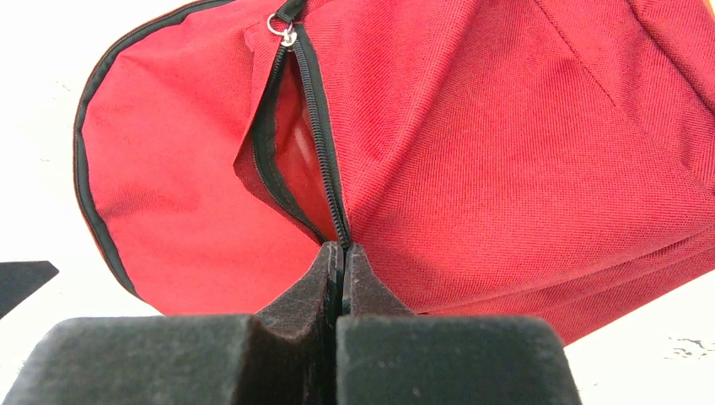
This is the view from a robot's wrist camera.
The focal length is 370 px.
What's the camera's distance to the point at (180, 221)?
Somewhere near 273 mm.
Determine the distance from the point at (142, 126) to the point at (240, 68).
Best guess: 93 mm.
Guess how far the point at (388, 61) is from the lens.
Looks like 173 mm.
